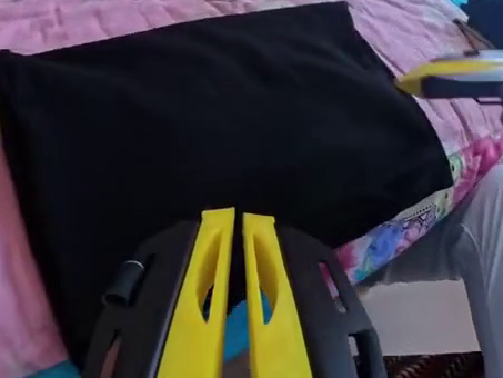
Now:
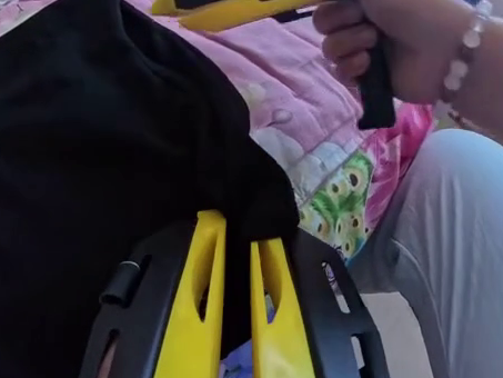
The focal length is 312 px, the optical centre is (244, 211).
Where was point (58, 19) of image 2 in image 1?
[311, 17]
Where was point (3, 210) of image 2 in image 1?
[304, 117]
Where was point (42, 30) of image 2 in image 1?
[302, 20]
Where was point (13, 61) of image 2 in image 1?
[289, 33]
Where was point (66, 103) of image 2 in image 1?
[334, 74]
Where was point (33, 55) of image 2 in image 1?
[302, 35]
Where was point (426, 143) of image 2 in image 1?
out of view
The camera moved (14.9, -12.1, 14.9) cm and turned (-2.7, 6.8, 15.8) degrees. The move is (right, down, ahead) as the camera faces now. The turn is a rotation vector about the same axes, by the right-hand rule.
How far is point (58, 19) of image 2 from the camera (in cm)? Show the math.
Same point in image 1: (311, 17)
Lens distortion: too large to triangulate
Depth by eye ≈ 23.7 cm
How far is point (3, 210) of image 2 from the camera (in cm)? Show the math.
Same point in image 1: (304, 117)
Lens distortion: too large to triangulate
Depth by eye ≈ 16.5 cm
